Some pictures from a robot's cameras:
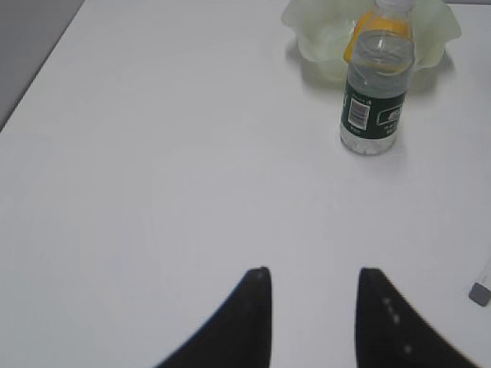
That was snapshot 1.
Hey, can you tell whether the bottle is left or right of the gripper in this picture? right
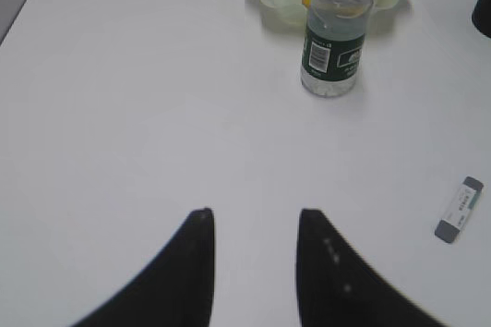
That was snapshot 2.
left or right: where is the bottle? right
